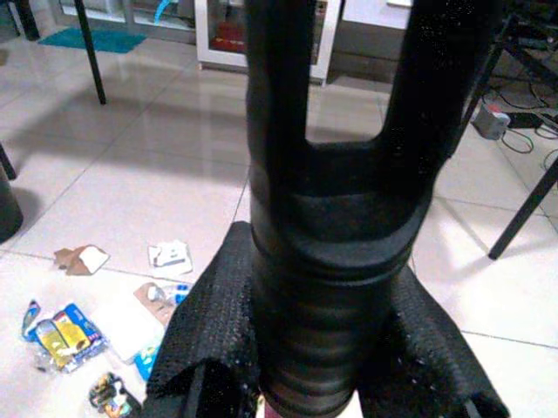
(1) Does point x=46, y=188 lie farther from the camera than point x=364, y=382? True or false?
Solution: true
(2) From where the camera is, is point x=513, y=286 the more distant one compared to point x=399, y=316? True or false?
Solution: true
(3) i need the depth for point x=122, y=395
Reply in plain English.
Solution: Estimated at 0.652 meters.
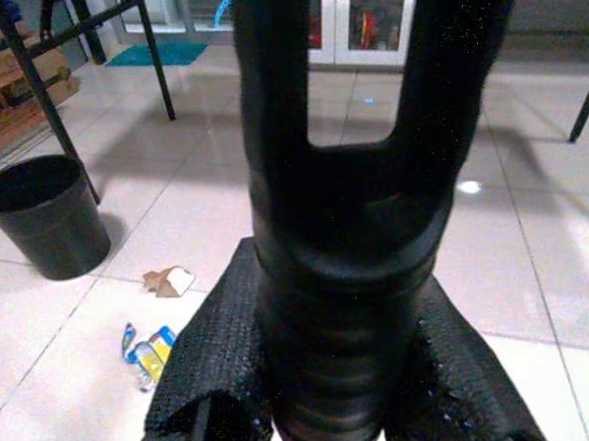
(4) Does point x=375, y=413 lie farther from the camera than point x=65, y=399? True or false?
Solution: false
(5) From where the camera is, is point x=511, y=308 the more distant one compared to point x=535, y=224? True or false?
Solution: false
(6) i need the depth for point x=552, y=219
Reply in plain English.
Solution: Estimated at 1.063 meters.
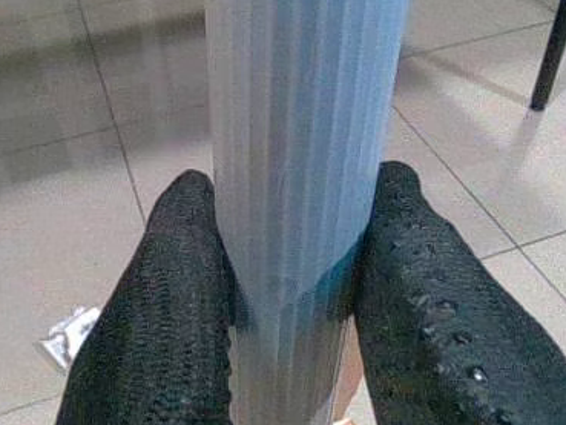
(7) Does point x=125, y=117 lie farther from the camera than point x=338, y=175? True or false?
Solution: true
(8) From where the camera is, is point x=244, y=95 the more distant one compared to point x=137, y=128? True or false?
Solution: false
(9) i need the depth for point x=433, y=256
Reply in plain English.
Solution: Estimated at 0.072 meters.
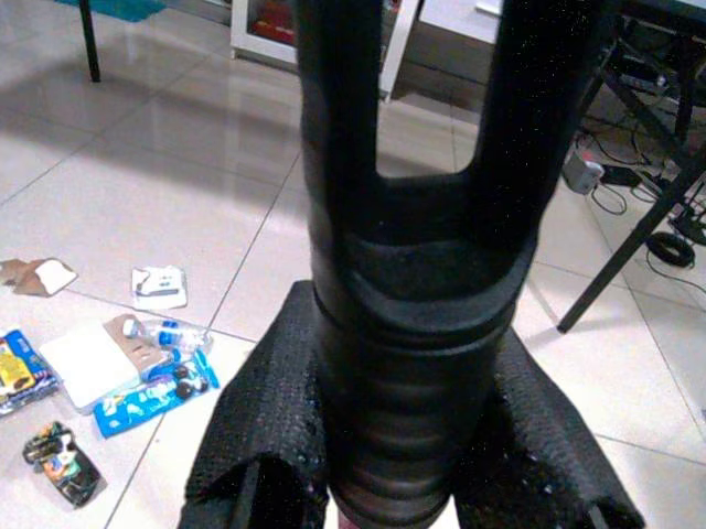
(10) From where the camera is, is point x=34, y=379 the more distant one compared to point x=202, y=220? True or false?
Solution: false
(11) i need the depth for point x=51, y=266
Reply in plain English.
Solution: Estimated at 0.850 meters.
